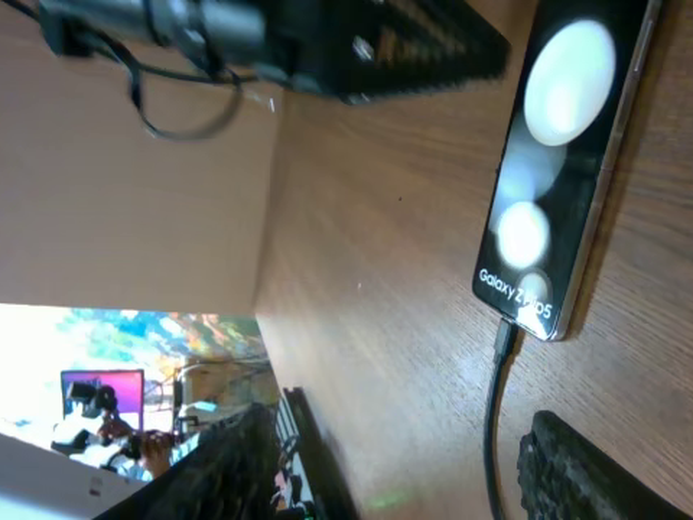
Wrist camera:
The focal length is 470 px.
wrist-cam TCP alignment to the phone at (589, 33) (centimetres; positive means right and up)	8, 8
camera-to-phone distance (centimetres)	21
